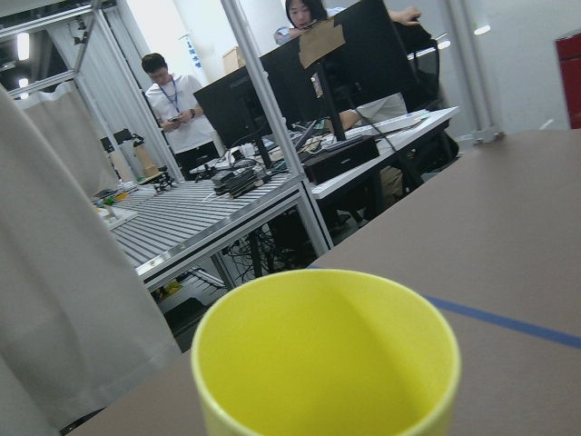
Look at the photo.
[INFO] closer to camera (the spot at [386, 144] vs the spot at [339, 272]): the spot at [339, 272]
[INFO] closer to camera (the spot at [438, 319] vs the spot at [487, 95]): the spot at [438, 319]
[INFO] closer to camera (the spot at [358, 391] vs the spot at [342, 53]): the spot at [358, 391]
[INFO] camera-to-spot at [269, 183] distance: 1.171 m
